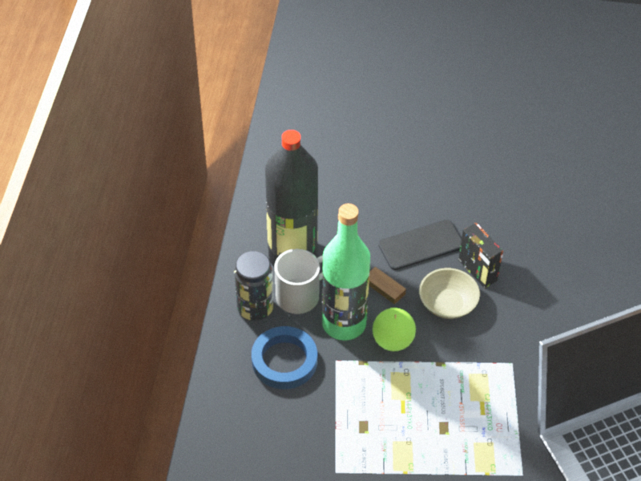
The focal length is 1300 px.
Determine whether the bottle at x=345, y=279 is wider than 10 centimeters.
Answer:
No
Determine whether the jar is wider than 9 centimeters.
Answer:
No
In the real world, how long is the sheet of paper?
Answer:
It measures roughly 30 centimeters.
